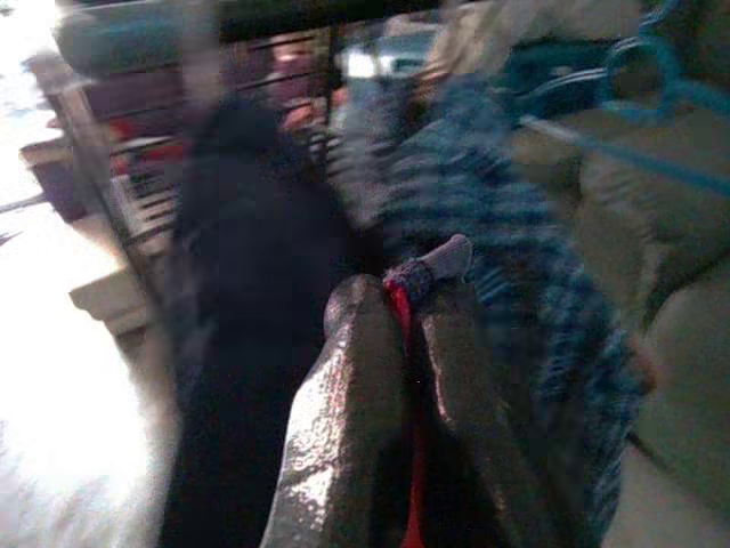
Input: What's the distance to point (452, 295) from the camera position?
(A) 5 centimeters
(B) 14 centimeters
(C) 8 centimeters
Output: C
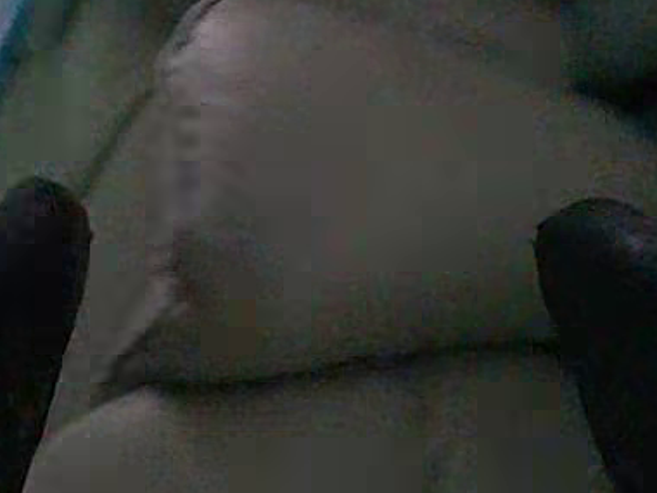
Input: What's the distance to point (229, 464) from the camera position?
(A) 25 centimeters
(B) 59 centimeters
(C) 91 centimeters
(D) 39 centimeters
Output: D
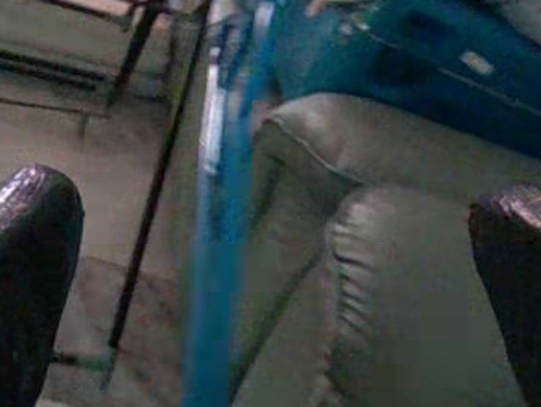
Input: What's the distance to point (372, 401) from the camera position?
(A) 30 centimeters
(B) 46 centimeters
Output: B
